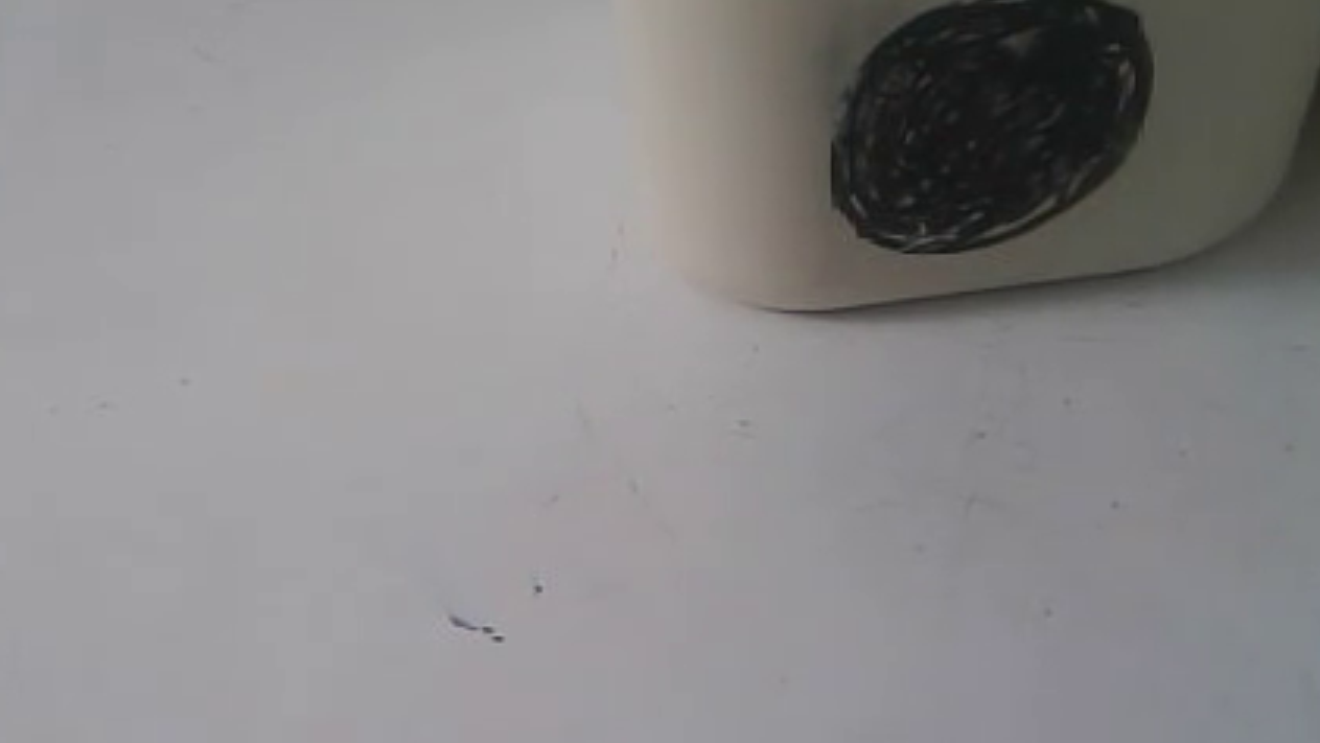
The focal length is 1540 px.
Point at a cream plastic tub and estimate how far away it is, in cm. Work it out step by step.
Pixel: (935, 117)
Edges: (634, 111), (1302, 111)
Apparent size = 1302 - 634 = 668 px
Physical size: about 14.5 cm
Distance from the camera = focal length * physical size / apparent size = 1540 * 14.5 / 668 = 33.4 cm
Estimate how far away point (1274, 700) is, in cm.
27.7
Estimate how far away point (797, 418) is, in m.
0.352
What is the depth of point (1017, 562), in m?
0.310
